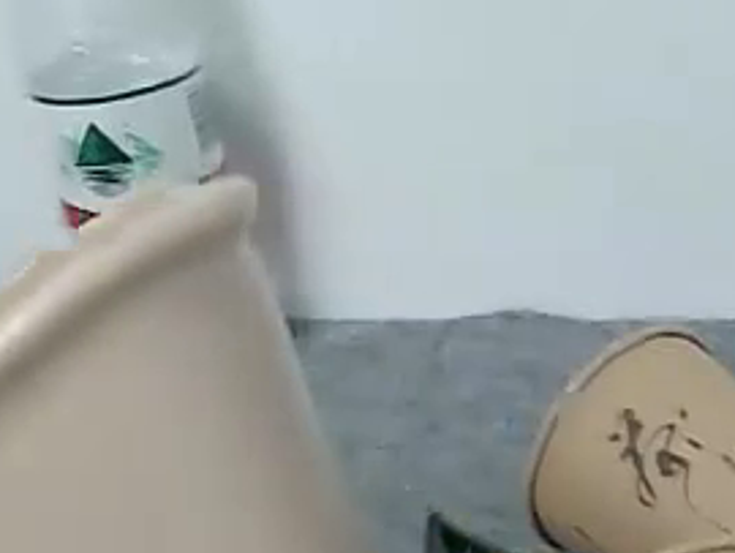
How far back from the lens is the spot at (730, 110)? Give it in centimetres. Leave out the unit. 46.0
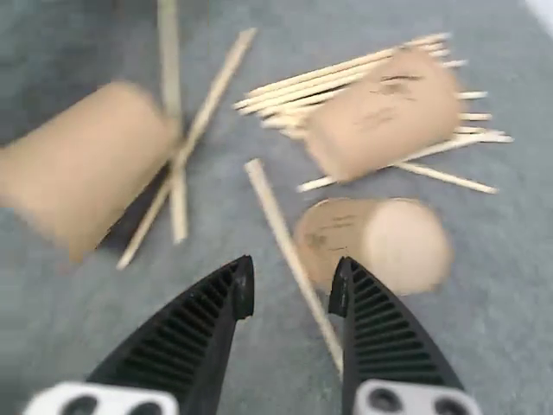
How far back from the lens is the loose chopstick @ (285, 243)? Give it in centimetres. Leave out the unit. 28.2
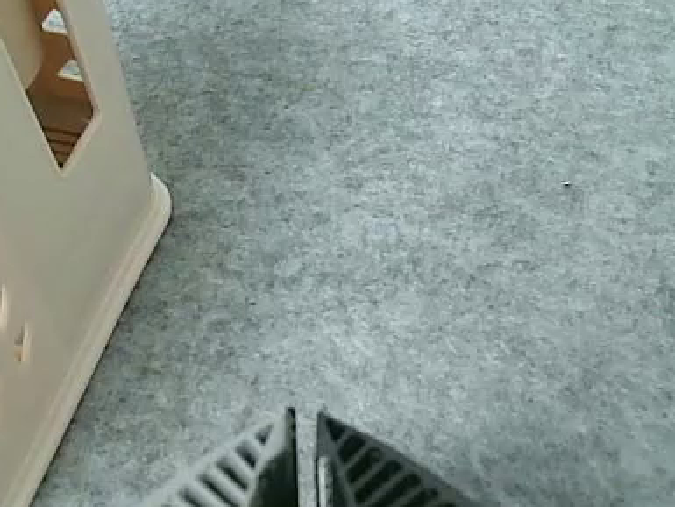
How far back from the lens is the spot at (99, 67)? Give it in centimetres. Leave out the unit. 19.5
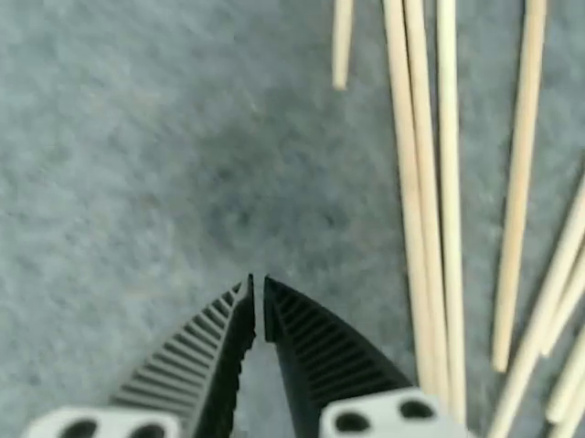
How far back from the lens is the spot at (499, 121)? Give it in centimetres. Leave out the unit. 12.5
